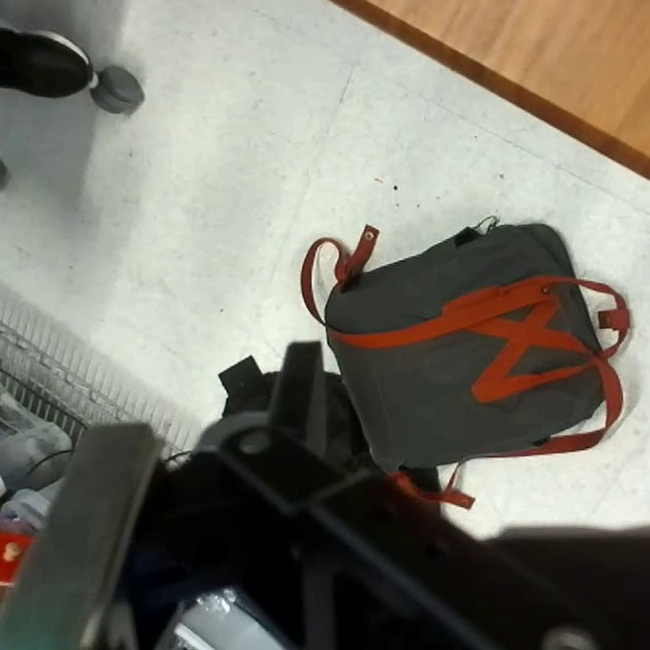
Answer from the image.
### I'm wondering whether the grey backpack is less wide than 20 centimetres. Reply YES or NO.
NO.

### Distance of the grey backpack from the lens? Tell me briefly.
Somewhere near 97.7 centimetres.

